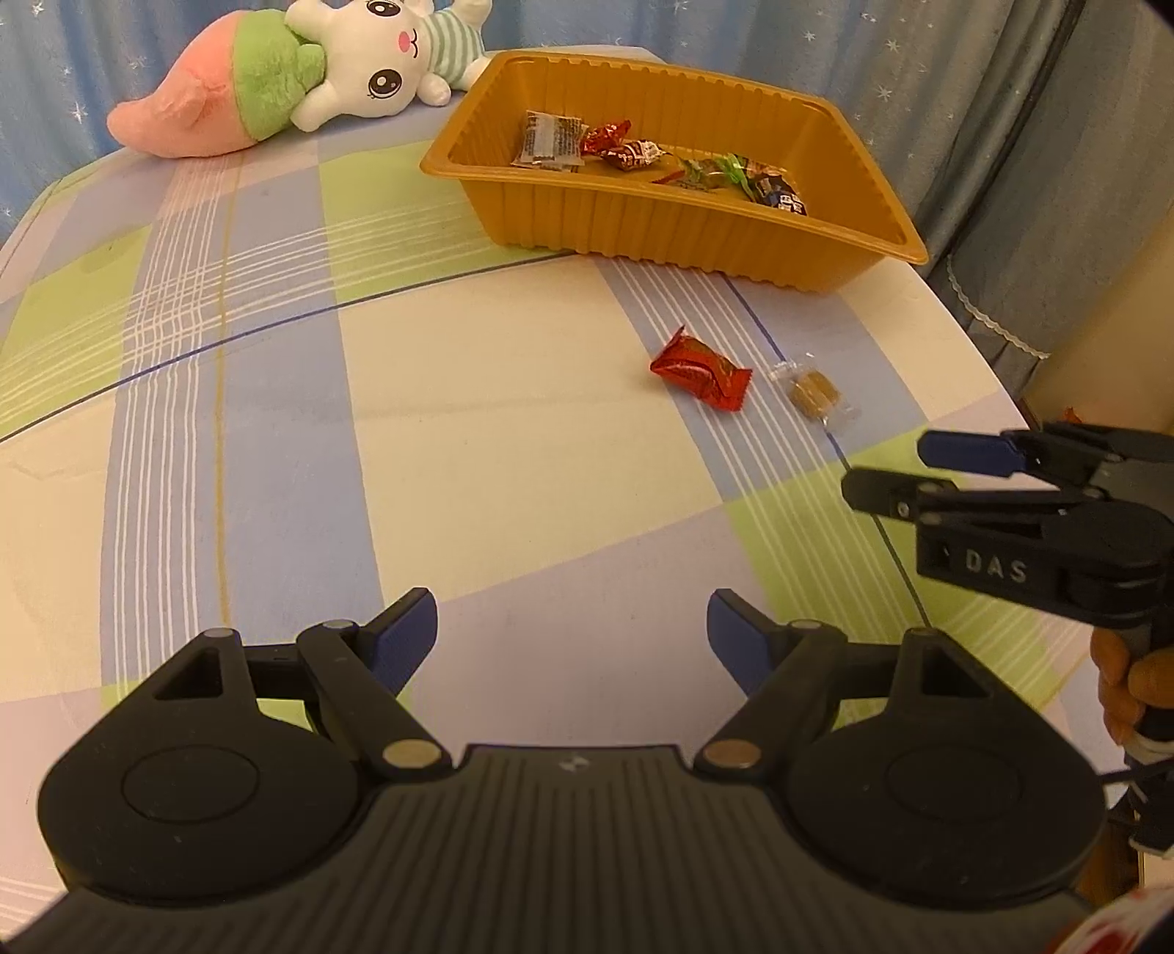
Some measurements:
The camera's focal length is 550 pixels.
### Ignore everything else; how wide is the red snack packet near x=687, y=362? No need to be exact. Tell me briefly.
Best guess: 2 centimetres.

### Can you estimate how long the red snack packet near x=687, y=362 is? No need to be exact. Tell me briefly.
Roughly 5 centimetres.

### When you look at this picture and think about how far things are from the camera, which would you say is nearer, the fuzzy plush toy near x=389, y=54 or the red snack packet near x=687, y=362? Tell me briefly.
The red snack packet is closer.

